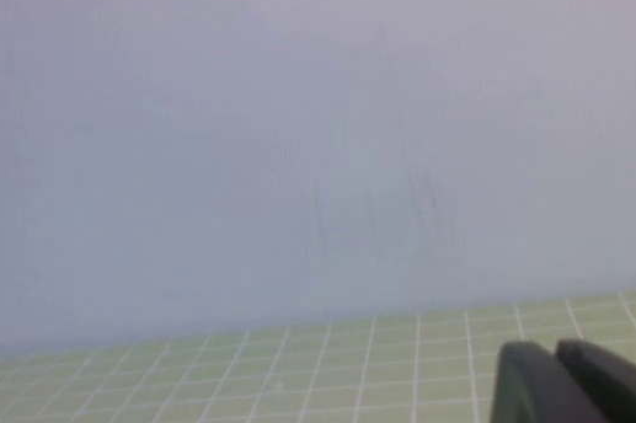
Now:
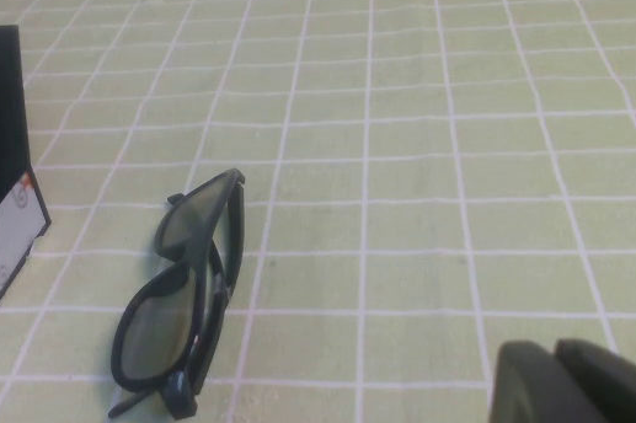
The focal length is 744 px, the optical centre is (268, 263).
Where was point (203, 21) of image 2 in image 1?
[320, 411]
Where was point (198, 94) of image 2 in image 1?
out of view
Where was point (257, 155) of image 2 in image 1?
out of view
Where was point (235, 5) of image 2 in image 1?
[348, 393]
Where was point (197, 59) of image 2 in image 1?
out of view
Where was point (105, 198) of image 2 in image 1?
out of view
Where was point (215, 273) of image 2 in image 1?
out of view
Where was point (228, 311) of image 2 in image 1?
out of view
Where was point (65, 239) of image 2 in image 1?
out of view
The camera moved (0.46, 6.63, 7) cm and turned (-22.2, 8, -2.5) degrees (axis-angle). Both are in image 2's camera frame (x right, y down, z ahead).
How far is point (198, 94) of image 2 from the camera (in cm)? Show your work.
Match in image 1: out of view, so can't triangulate
Estimated depth ≈ 52.6 cm
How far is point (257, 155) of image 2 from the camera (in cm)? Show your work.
Match in image 1: out of view, so can't triangulate
Estimated depth ≈ 45.7 cm
